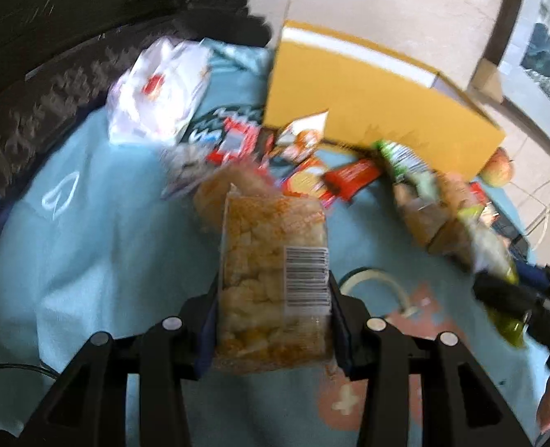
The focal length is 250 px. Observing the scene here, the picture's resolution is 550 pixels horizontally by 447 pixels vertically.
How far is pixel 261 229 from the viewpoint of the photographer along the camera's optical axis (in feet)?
0.349

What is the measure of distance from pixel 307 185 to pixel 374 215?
81 mm

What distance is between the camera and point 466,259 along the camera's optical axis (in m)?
0.203

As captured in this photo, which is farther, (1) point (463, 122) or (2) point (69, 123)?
(1) point (463, 122)

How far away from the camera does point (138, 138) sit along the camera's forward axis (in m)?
0.227

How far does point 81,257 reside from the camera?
0.497ft

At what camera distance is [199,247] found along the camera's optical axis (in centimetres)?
18.5

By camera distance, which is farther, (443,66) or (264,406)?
(443,66)

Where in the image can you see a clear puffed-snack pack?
(271, 276)

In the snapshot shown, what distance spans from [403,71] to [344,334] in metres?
0.491

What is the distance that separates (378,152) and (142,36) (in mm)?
371

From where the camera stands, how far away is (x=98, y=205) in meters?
0.182

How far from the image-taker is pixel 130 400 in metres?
0.101

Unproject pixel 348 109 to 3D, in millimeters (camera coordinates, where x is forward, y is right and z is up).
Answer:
(239, 78, 120)

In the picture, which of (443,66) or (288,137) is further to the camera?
(443,66)

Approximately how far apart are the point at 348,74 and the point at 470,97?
26.8 centimetres

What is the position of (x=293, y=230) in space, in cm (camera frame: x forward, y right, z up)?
(10.8, 0.8, -0.3)

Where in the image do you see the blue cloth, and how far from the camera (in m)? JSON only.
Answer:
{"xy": [109, 247], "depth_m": 0.165}

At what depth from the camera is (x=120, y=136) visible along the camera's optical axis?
0.732ft
